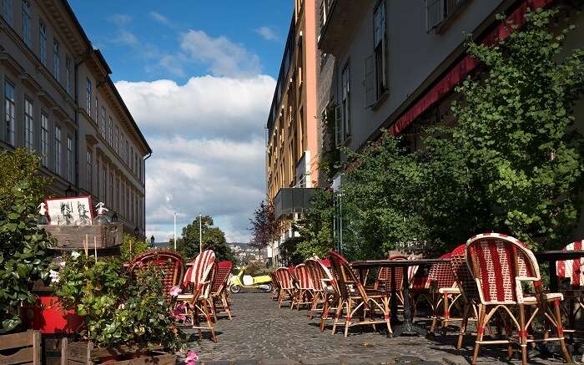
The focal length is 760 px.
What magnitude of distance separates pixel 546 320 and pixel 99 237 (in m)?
3.66

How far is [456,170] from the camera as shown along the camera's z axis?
31.5 feet

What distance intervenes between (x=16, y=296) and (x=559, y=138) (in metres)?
5.09

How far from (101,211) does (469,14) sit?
23.8ft

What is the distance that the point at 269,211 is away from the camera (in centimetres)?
4969

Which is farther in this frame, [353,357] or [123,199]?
[123,199]

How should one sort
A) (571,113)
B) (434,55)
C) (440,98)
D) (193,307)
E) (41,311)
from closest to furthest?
1. (41,311)
2. (571,113)
3. (193,307)
4. (440,98)
5. (434,55)

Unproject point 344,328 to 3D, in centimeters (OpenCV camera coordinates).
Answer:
(63, 174, 898)

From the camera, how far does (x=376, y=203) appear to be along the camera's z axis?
41.1ft

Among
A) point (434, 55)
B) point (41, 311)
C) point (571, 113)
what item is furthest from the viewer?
point (434, 55)

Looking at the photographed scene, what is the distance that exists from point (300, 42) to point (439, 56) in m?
24.5

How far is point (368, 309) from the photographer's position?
9766 mm

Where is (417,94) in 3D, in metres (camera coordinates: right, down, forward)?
(2.43, -1.70, 14.62)

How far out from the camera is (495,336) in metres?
7.66

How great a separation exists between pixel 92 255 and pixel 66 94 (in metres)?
26.7

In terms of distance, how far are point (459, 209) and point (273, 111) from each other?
54231 millimetres

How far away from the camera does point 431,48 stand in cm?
1412

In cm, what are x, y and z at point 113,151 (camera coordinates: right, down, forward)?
(-1108, -192, 4700)

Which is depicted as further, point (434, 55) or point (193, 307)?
point (434, 55)

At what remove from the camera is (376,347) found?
7367mm

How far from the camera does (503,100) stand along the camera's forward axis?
7551 millimetres

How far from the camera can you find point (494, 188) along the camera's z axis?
24.3ft
